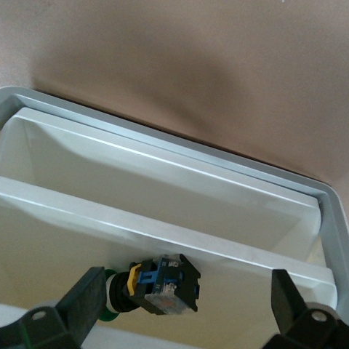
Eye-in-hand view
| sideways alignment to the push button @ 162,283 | Left 20mm |
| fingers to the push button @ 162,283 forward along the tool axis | 25mm |
